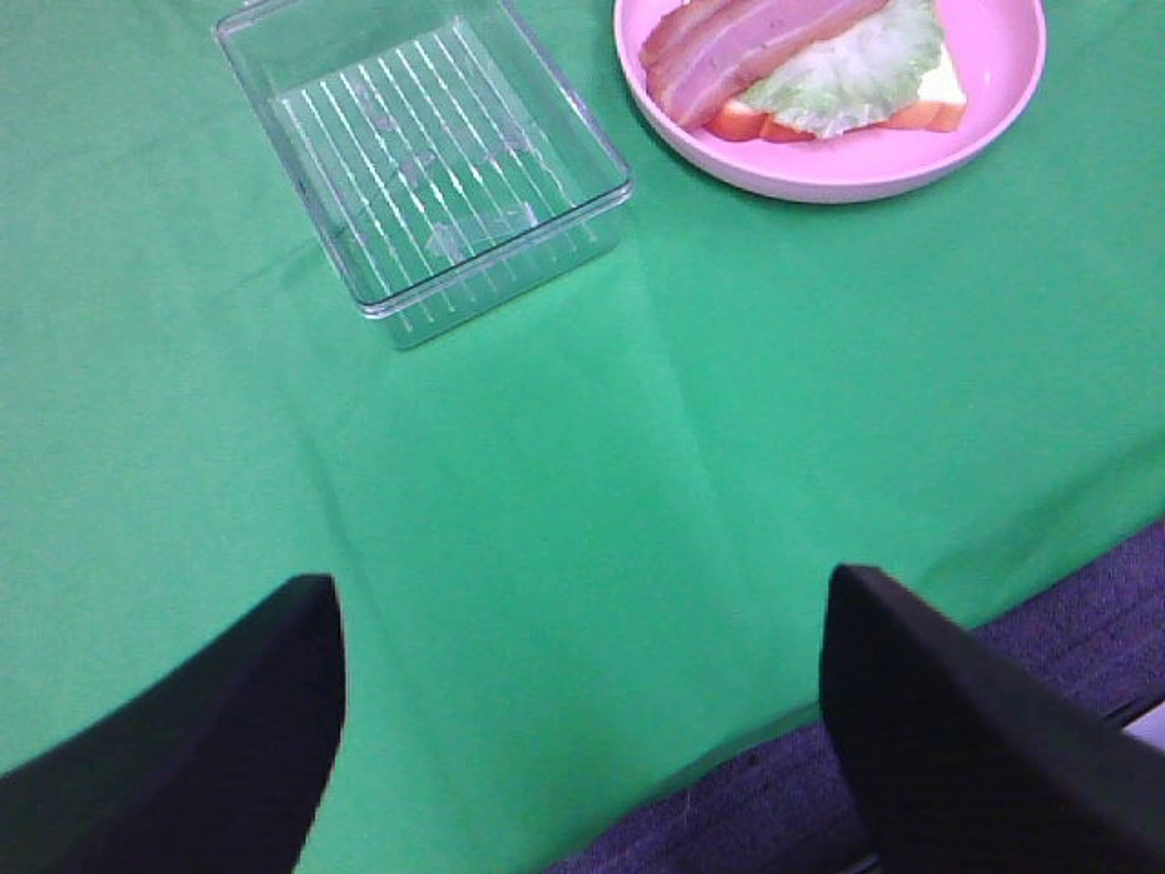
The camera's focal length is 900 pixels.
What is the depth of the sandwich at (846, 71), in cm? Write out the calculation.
Actual size ≈ 15.1 cm
Edges: (645, 71), (956, 71)
Apparent size = 956 - 645 = 311 px
Depth = focal length × actual size / apparent size = 900 × 15.1 / 311 = 43.7 cm
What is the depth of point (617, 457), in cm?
39.0
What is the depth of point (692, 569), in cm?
36.8
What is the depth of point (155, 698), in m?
0.086
